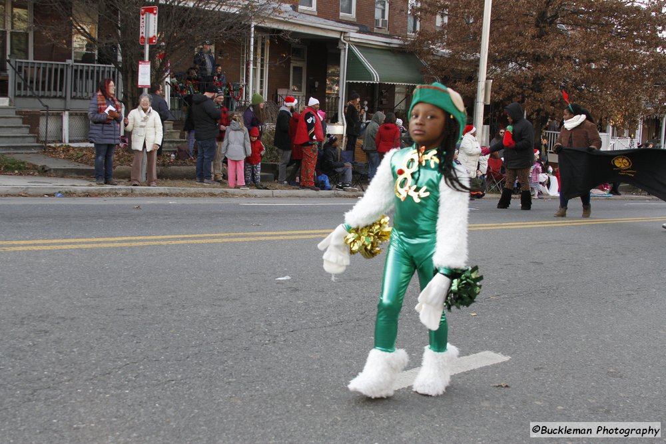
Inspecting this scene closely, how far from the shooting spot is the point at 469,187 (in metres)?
3.92

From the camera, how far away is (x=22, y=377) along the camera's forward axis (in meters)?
4.16

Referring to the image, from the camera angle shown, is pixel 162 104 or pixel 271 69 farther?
pixel 271 69

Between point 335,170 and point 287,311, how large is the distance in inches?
463

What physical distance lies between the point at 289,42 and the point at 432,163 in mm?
22483

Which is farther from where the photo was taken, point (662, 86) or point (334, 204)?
point (662, 86)

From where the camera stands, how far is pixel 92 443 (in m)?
3.43

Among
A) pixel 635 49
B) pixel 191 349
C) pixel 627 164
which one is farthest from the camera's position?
pixel 635 49

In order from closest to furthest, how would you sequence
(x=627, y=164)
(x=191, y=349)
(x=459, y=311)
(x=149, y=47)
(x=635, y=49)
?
(x=191, y=349), (x=459, y=311), (x=627, y=164), (x=149, y=47), (x=635, y=49)

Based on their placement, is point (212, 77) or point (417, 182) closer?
point (417, 182)

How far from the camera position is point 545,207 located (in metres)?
15.5

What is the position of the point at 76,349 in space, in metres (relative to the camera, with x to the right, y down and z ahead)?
(-1.58, 0.78, 4.67)

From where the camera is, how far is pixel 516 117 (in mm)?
13500

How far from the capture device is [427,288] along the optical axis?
374 cm

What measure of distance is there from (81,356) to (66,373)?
11.2 inches

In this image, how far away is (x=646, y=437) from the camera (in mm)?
3881

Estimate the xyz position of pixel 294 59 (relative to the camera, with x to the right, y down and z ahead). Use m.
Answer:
(-1.35, -5.73, 26.75)

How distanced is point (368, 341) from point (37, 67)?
16223 mm

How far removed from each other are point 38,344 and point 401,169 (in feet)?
8.21

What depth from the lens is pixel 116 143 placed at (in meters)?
13.8

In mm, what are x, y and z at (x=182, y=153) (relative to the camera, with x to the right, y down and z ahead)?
(-3545, -1612, 17812)

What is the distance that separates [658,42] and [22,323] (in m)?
24.4

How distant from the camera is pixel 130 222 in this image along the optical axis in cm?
977
